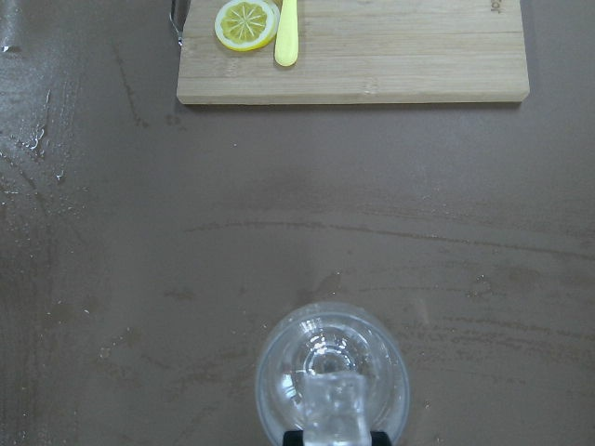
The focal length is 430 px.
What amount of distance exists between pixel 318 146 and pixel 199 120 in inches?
4.76

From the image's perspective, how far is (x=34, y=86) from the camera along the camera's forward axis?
446 mm

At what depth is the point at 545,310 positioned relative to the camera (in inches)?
14.13

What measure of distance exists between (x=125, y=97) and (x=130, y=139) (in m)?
0.05

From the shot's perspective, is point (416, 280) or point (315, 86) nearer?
point (416, 280)

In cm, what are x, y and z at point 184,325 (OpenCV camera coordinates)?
(-10.0, 9.2, 37.8)

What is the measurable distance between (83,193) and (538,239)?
420 millimetres

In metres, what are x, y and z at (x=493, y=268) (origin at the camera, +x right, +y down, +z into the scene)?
(0.167, 0.041, 0.370)

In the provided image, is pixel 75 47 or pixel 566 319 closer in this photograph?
pixel 566 319

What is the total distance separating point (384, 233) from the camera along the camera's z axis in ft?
1.26

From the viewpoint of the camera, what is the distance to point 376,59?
0.41 m

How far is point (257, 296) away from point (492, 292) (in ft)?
0.66

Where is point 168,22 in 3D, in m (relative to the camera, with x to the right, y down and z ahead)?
(-0.137, -0.210, 0.453)

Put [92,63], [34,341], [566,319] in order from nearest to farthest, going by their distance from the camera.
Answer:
[566,319] → [34,341] → [92,63]

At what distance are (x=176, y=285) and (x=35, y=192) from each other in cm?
17.2

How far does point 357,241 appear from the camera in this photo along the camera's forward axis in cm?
38.4

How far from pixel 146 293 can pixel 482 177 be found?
0.32 metres

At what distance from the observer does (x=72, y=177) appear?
419mm

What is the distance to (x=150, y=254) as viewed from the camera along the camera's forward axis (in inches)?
15.57

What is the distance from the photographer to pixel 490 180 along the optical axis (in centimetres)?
38.8

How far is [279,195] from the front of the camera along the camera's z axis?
1.311ft

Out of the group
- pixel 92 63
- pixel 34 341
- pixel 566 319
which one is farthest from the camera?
pixel 92 63

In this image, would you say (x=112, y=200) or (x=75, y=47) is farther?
(x=75, y=47)
